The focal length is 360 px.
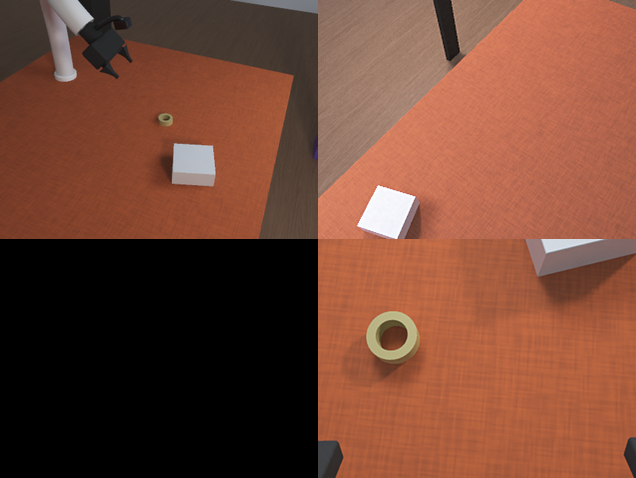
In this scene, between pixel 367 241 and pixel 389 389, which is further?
pixel 367 241

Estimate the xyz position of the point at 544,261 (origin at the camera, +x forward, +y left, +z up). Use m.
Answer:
(0.355, -0.067, 0.096)

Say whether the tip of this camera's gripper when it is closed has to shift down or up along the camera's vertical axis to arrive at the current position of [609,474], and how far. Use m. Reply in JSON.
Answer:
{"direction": "down", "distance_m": 0.080}

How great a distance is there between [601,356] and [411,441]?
209 millimetres

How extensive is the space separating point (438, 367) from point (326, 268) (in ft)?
0.549

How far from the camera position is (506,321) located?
1.229ft

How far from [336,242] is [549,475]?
1.100 feet

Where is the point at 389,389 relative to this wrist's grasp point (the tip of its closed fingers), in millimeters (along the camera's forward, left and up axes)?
(237, 90, -1)

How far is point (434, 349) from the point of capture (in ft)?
1.205

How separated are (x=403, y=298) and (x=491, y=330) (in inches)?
3.97

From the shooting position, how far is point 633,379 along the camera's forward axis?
361 mm

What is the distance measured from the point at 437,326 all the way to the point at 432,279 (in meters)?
0.055

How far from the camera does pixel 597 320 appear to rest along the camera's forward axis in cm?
37.5

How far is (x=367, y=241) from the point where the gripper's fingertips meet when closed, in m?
0.342

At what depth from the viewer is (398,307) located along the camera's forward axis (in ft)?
1.240

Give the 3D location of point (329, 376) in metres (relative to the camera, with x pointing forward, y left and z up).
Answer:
(0.360, 0.150, -0.019)

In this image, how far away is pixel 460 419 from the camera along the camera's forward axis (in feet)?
1.151

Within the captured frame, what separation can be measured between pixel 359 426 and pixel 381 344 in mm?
84

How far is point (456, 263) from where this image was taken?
39.0 cm

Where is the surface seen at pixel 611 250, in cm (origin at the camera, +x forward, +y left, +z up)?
(37.0, -13.9, 11.2)

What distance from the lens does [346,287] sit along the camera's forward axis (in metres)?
0.383

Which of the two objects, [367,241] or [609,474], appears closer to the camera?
[609,474]

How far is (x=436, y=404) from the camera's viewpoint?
1.162 feet

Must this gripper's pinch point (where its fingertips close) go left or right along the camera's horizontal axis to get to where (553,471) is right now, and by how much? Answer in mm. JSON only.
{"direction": "right", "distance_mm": 71}
